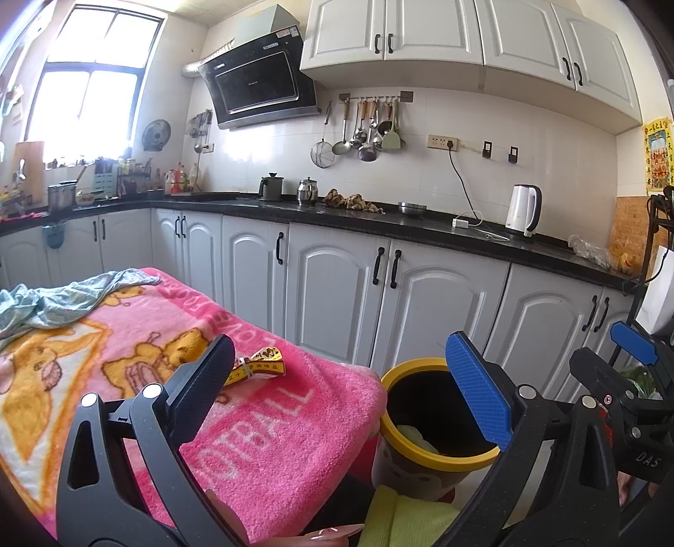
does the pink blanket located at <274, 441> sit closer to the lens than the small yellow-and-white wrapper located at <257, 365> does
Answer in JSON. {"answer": true}
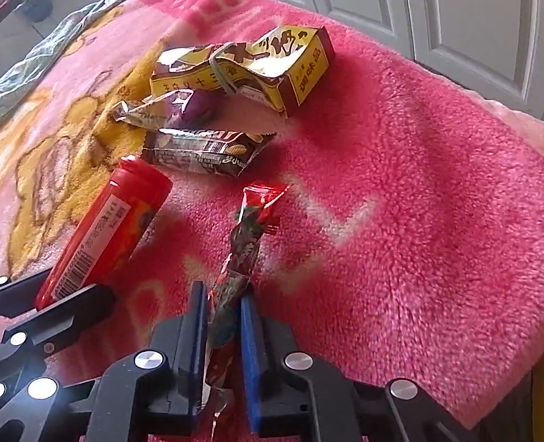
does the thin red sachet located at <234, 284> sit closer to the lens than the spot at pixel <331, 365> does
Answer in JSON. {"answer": false}
